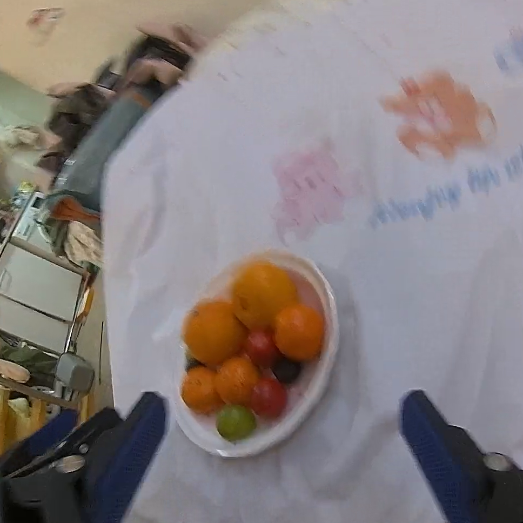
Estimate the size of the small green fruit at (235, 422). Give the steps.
Physical size ≈ 3.1 cm
Opposite edges: (224, 406), (246, 438)
Size in the image = √((246 − 224)² + (438 − 406)²) = 39 px
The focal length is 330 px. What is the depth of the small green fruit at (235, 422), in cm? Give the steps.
Depth = focal length × physical size / size in the image = 330 × 3.1 / 39 = 26.2 cm
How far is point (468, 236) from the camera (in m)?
0.211
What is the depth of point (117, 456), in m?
0.074
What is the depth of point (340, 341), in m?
0.251
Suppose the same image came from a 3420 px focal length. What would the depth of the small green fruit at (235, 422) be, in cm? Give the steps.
Depth = focal length × physical size / size in the image = 3420 × 3.1 / 39 = 271.8 cm
